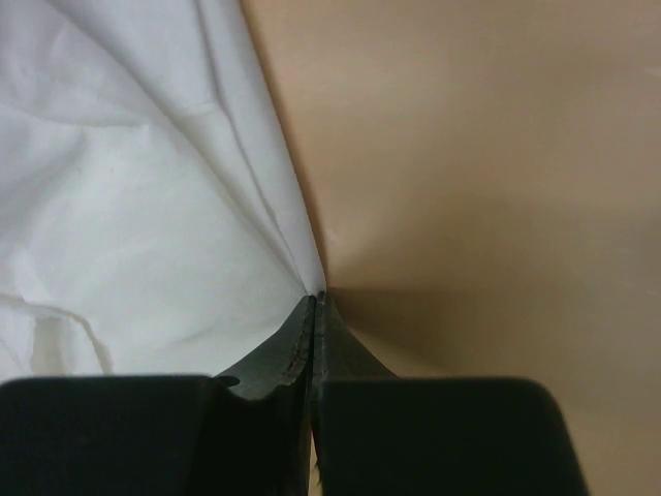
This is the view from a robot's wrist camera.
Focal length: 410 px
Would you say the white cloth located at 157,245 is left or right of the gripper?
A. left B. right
A. left
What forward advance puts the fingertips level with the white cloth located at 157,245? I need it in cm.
1.9 centimeters
